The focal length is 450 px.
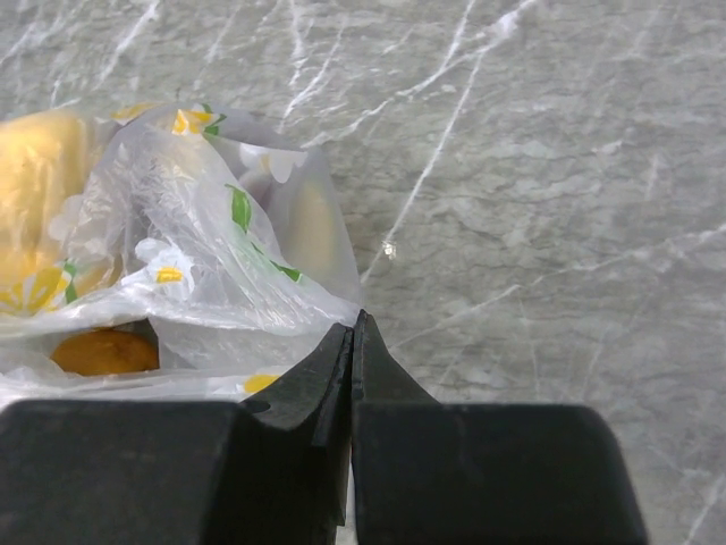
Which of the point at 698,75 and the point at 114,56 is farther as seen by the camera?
the point at 114,56

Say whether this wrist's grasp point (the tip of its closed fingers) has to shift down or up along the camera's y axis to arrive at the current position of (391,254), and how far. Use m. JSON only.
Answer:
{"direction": "up", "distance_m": 0.028}

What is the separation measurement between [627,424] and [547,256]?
10.5cm

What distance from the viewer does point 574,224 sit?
266 millimetres

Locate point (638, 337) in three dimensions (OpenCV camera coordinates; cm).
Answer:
(15.3, 3.9, 25.3)

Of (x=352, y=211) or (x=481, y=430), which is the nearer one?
(x=481, y=430)

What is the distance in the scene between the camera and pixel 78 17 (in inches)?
13.85

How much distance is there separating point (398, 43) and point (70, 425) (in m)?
0.314

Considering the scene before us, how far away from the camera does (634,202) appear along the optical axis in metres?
0.260

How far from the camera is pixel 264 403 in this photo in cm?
7.6

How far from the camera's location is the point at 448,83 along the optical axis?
0.288m

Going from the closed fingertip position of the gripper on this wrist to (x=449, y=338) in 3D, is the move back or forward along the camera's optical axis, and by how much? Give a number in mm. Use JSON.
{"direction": "forward", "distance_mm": 124}

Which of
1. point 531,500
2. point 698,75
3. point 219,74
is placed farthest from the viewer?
point 219,74

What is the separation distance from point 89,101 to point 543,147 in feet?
1.107

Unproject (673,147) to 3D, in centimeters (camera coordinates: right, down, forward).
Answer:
(17.7, -7.2, 25.9)

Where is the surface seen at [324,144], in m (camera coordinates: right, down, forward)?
(-0.032, -0.085, 0.301)

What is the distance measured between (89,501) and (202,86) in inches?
13.63

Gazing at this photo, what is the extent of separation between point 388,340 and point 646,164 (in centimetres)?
18.6

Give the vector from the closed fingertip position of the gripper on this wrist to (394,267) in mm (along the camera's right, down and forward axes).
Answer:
(20, -20, 135)

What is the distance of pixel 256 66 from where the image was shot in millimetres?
317

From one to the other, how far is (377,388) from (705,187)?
0.867 feet

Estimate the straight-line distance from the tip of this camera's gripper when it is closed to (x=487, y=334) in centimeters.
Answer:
14.3

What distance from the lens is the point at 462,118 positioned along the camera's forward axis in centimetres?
28.5

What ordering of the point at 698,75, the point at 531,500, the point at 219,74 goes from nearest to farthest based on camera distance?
1. the point at 531,500
2. the point at 698,75
3. the point at 219,74

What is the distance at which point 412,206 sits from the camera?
285mm

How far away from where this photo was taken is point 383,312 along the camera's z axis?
0.927 feet

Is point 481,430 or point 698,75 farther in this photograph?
point 698,75
